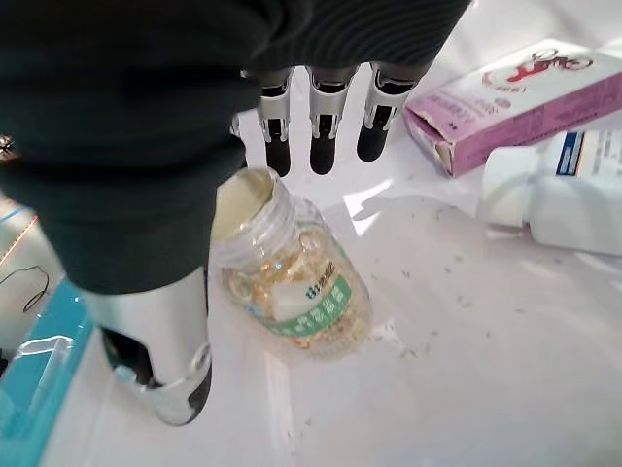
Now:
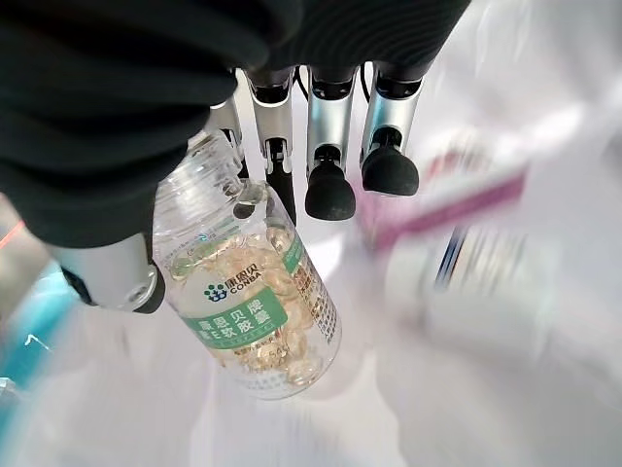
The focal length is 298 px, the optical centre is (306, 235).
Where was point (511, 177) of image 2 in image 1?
[619, 72]
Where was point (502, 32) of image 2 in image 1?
out of view
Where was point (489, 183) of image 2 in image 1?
[593, 80]
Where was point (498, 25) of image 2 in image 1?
out of view
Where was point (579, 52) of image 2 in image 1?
out of view
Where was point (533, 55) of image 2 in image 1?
out of view
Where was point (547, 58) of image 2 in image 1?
out of view
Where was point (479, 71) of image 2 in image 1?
out of view
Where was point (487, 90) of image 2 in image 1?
out of view
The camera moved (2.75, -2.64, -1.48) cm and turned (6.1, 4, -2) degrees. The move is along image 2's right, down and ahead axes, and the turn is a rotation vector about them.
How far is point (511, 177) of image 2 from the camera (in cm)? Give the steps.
In image 1: (619, 72)
Lens distortion: too large to triangulate
Depth by eye ≈ 18.8 cm
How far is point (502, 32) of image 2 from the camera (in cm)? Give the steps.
In image 1: out of view, so can't triangulate
Depth by eye ≈ 20.0 cm
